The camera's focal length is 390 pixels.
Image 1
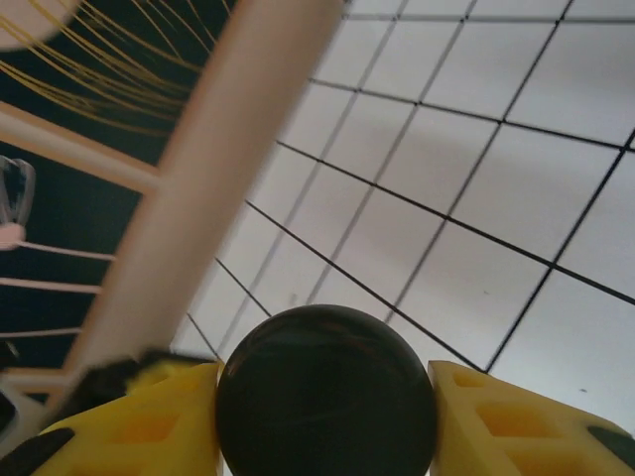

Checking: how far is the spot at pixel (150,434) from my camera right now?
70mm
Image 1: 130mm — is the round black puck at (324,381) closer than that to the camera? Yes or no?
yes
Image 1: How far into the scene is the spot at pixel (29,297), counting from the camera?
535mm
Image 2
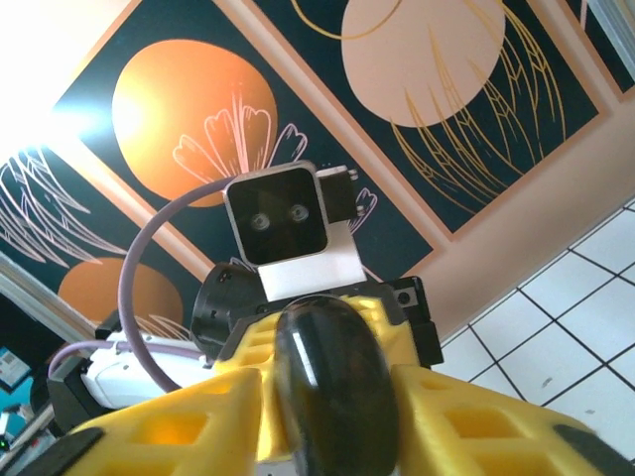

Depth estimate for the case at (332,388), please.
77mm
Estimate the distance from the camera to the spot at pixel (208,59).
601mm
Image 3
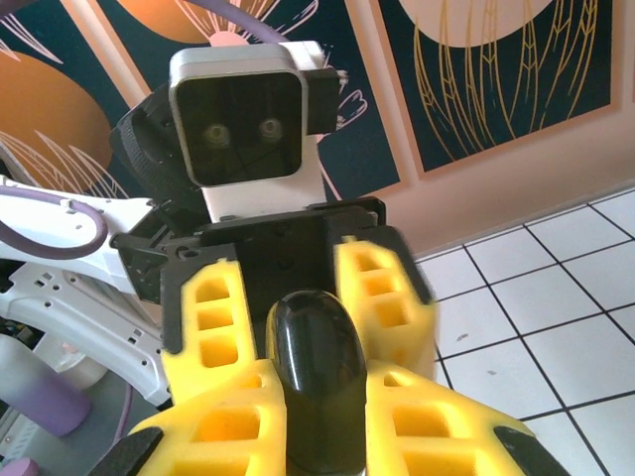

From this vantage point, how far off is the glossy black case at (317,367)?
80mm
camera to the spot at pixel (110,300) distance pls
405mm
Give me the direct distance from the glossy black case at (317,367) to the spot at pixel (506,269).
569mm
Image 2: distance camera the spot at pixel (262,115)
629mm
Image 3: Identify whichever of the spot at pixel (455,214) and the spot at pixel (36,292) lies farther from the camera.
the spot at pixel (455,214)
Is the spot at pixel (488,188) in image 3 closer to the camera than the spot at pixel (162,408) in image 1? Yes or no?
no
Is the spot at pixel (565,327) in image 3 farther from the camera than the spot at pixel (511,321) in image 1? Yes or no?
yes
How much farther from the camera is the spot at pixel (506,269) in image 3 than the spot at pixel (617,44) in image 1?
265mm
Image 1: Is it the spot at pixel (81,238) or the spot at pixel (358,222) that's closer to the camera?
the spot at pixel (358,222)
